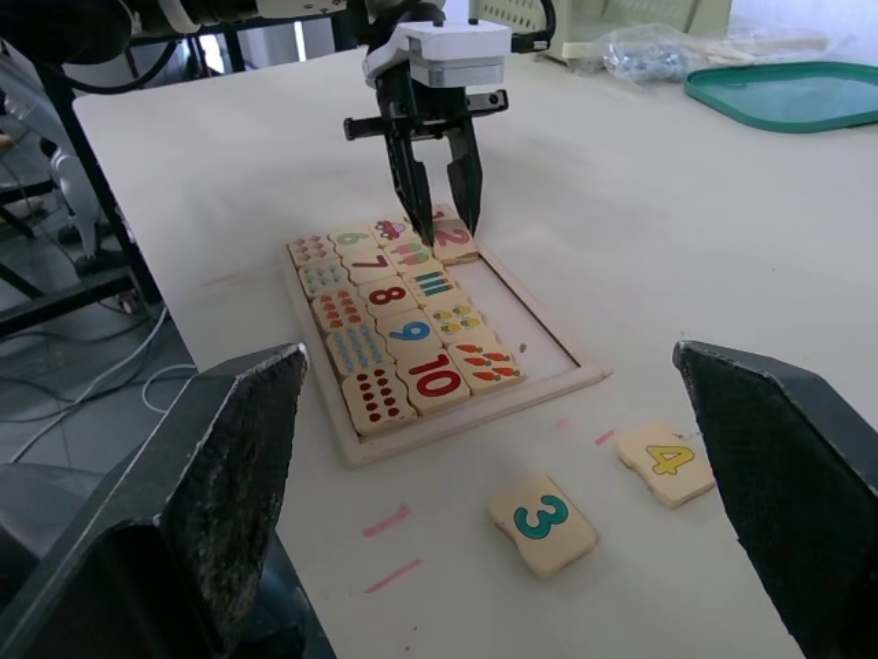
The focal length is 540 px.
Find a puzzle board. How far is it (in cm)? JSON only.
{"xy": [501, 321], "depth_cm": 29.6}
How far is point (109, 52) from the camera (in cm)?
31.2
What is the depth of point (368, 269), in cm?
33.2
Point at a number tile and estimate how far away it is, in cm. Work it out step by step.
Pixel: (538, 518)
Edge pixels: (514, 488), (572, 561)
Size in the image = √((572 − 514)² + (561 − 488)²) = 93 px
Actual size ≈ 3.4 cm
Depth = focal length × actual size ÷ size in the image = 540 × 3.4 ÷ 93 = 19.7 cm
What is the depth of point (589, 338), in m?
0.284
